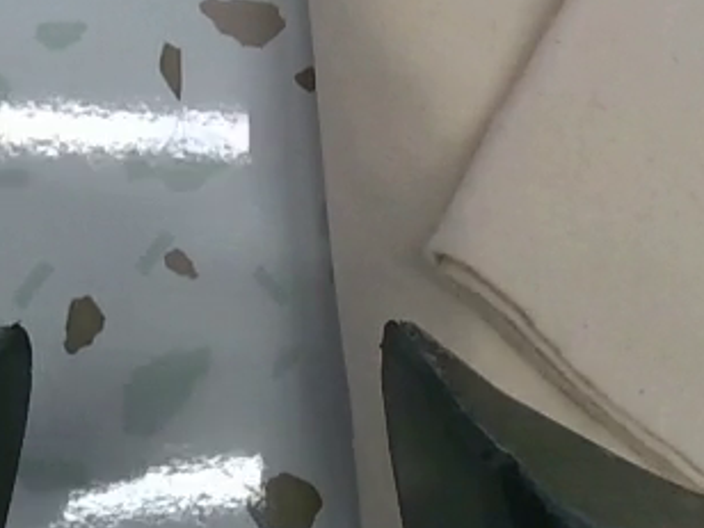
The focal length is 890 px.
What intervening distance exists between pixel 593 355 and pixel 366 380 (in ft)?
0.163

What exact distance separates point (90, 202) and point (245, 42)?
0.174ft

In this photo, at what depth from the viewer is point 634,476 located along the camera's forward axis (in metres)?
0.090

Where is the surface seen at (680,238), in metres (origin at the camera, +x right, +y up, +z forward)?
(0.067, 0.006, 0.190)

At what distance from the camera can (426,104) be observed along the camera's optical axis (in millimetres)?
189

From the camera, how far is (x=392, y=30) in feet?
0.651

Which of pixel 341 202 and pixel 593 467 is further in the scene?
pixel 341 202

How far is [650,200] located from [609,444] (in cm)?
5.0

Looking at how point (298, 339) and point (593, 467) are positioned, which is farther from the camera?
point (298, 339)

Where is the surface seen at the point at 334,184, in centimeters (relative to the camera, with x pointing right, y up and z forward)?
(-0.4, 1.8, 20.0)

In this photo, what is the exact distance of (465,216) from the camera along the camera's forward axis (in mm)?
169

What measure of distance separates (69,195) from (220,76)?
0.045 meters

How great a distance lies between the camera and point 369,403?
0.656 feet

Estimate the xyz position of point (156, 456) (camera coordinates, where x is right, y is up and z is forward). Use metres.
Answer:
(-0.044, -0.043, 0.199)

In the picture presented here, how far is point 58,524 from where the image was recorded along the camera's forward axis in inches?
7.44

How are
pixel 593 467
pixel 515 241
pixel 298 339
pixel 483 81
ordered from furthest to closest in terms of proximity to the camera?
1. pixel 298 339
2. pixel 483 81
3. pixel 515 241
4. pixel 593 467

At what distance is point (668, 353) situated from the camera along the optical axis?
0.182 m

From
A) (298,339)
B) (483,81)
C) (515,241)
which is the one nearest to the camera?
(515,241)

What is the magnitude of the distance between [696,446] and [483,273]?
59 millimetres

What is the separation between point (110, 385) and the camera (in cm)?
19.4

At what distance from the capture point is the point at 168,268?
0.199 meters

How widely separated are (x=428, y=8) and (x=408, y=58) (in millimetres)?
17
